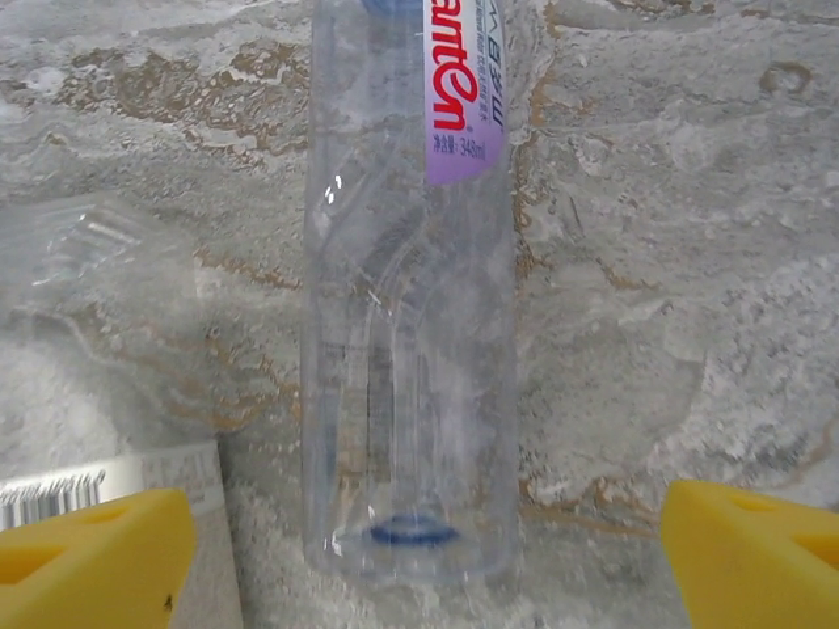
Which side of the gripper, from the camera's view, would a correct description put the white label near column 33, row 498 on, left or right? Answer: left
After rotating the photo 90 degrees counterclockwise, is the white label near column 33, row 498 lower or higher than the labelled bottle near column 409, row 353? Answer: lower
